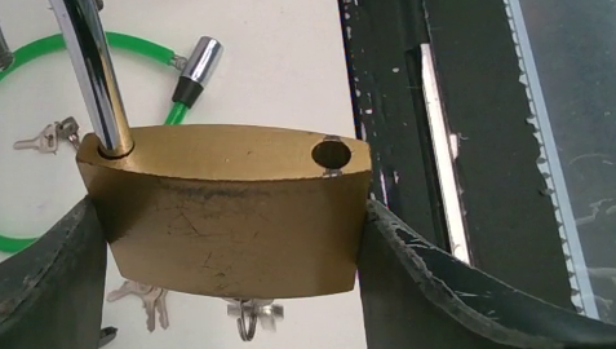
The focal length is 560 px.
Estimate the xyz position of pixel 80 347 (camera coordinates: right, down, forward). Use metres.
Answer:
(-0.045, 0.034, 0.107)

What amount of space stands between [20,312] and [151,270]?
67 millimetres

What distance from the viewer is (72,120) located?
0.448m

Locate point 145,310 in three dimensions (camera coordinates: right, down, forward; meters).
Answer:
(-0.121, 0.101, 0.405)

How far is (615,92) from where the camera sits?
0.407m

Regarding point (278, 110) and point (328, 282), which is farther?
point (278, 110)

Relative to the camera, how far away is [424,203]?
40.2 centimetres

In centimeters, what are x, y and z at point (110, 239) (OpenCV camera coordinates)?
(-5.0, 1.6, 13.5)

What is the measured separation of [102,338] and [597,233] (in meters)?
0.346

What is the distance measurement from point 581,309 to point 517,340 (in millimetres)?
351

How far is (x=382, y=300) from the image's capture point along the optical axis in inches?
4.79

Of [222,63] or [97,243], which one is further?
[222,63]

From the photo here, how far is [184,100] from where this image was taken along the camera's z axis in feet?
1.399

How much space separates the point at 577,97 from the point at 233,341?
0.971 ft

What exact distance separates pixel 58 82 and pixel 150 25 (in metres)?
0.095

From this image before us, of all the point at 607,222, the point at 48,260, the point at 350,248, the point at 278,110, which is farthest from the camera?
the point at 278,110

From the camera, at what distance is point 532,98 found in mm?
411

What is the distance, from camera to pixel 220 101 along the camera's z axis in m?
0.440

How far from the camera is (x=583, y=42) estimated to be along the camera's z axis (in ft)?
1.372

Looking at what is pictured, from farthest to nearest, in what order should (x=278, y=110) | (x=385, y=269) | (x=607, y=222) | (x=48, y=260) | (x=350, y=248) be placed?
(x=278, y=110)
(x=607, y=222)
(x=350, y=248)
(x=385, y=269)
(x=48, y=260)

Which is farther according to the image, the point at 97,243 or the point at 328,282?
the point at 328,282

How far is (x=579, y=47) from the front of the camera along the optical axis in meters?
0.418

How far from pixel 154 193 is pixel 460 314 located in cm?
7.1
